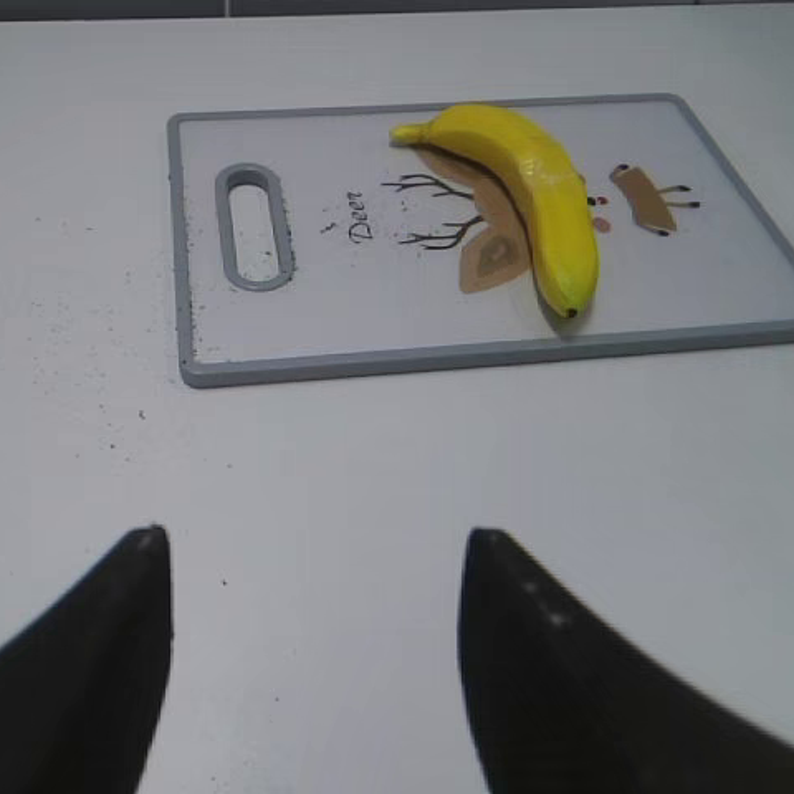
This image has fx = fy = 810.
- estimated depth of the board near (330,316) (centimetres): 44
- the board near (330,316) horizontal side vs hand: right
